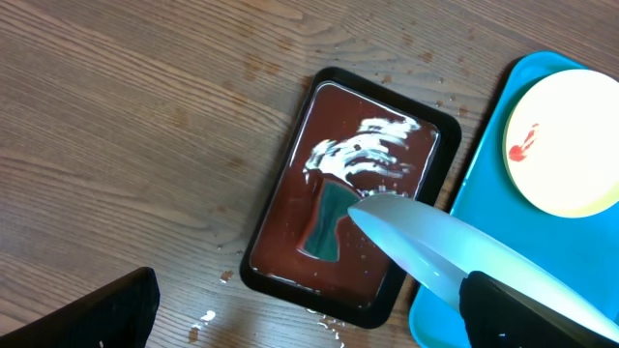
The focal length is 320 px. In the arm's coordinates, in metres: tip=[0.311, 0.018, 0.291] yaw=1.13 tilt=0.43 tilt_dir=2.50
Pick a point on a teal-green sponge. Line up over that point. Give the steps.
Teal-green sponge: at (330, 222)
Going straight down, the gripper lands at: (288, 192)
Gap right in the image ~ 0.053 m
Gap up in the image ~ -0.038 m
Image right, in the arm's axes = (cos(yaw), sin(yaw)) = (cos(1.13), sin(1.13)) = (0.427, 0.904)
Image up, in the arm's axes = (-sin(yaw), cos(yaw)) = (-0.904, 0.427)
Move = gap right * image right + gap up * image up = 0.053 * (0.427, 0.904) + (-0.038) * (-0.904, 0.427) = (0.057, 0.032) m
Target = tip + move = (0.311, 0.018) + (0.057, 0.032) = (0.368, 0.050) m
Distance to move = sqrt(0.057**2 + 0.032**2) = 0.065 m
Lined up before the move (within 0.02 m)? 0.065 >= 0.02, so no
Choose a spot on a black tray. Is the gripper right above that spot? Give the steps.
Black tray: at (280, 193)
Going straight down, the gripper lands at: (288, 192)
Gap right in the image ~ -0.008 m
Gap up in the image ~ -0.002 m
Image right, in the arm's axes = (cos(yaw), sin(yaw)) = (cos(1.13), sin(1.13)) = (0.427, 0.904)
Image up, in the arm's axes = (-sin(yaw), cos(yaw)) = (-0.904, 0.427)
Move = gap right * image right + gap up * image up = -0.008 * (0.427, 0.904) + (-0.002) * (-0.904, 0.427) = (-0.002, -0.008) m
Target = tip + move = (0.311, 0.018) + (-0.002, -0.008) = (0.309, 0.010) m
Distance to move = sqrt((-0.002)**2 + (-0.008)**2) = 0.008 m
Lined up (within 0.02 m)? 0.008 < 0.02, so yes
